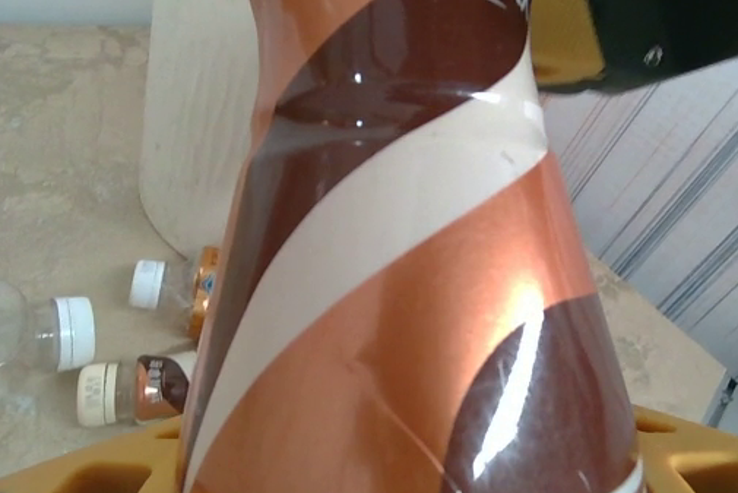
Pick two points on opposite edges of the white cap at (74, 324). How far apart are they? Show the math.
Actual size ≈ 3.7 cm
Opposite edges: (72, 297), (78, 366)
Apparent size = sqrt((78 - 72)^2 + (366 - 297)^2) = 69 px
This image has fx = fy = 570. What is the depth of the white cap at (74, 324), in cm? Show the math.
Distance = focal length * actual size / apparent size = 570 * 3.7 / 69 = 30.6 cm
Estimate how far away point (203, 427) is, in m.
0.058
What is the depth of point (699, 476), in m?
0.069
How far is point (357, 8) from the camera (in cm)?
5.7
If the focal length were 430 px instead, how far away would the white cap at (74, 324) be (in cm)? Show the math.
Distance = focal length * actual size / apparent size = 430 * 3.7 / 69 = 23.1 cm
